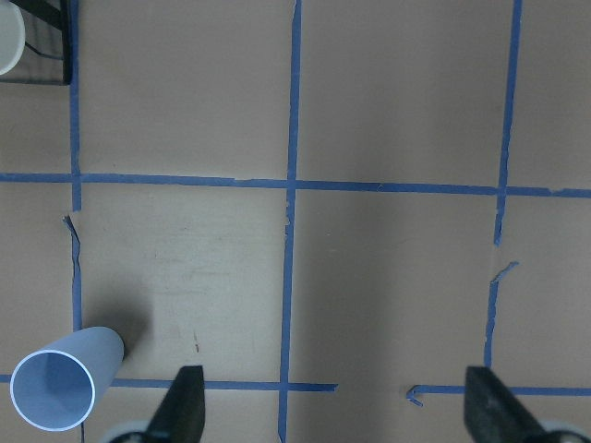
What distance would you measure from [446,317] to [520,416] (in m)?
0.412

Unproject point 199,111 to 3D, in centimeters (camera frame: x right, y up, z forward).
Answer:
(-11.2, 12.2, 47.5)

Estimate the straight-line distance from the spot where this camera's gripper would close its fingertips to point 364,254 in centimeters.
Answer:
34.1

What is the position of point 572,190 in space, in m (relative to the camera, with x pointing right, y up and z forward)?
(0.314, 0.035, 0.492)

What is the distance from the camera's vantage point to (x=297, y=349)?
50.5 cm

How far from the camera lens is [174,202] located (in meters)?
0.485

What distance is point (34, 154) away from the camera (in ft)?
1.563

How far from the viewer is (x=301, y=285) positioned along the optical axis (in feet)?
1.631

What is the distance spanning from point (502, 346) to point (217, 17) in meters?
0.500

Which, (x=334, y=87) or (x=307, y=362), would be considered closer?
(x=334, y=87)

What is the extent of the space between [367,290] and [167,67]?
0.338 metres

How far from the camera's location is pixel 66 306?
1.626ft

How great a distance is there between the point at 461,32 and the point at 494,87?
0.071 metres

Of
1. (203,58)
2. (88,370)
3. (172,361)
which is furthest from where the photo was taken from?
(172,361)

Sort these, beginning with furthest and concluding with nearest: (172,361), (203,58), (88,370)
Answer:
(172,361) → (203,58) → (88,370)

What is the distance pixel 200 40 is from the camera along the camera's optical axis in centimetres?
46.7

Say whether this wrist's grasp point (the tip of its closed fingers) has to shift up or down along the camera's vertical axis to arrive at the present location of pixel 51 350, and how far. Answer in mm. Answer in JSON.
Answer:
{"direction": "down", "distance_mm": 64}

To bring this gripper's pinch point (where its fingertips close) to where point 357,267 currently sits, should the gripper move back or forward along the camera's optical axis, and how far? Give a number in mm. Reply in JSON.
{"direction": "forward", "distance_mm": 336}

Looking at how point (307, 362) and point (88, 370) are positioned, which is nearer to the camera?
point (88, 370)

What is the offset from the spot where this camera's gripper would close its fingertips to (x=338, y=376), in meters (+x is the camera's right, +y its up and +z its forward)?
(0.034, -0.127, 0.348)

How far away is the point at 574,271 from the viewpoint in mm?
501

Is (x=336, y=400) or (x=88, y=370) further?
(x=336, y=400)

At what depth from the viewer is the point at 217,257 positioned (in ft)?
1.614

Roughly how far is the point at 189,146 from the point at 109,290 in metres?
0.191

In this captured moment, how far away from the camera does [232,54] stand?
0.470m

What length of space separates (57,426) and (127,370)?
10.4cm

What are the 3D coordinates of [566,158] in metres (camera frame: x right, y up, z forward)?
(0.306, 0.072, 0.488)
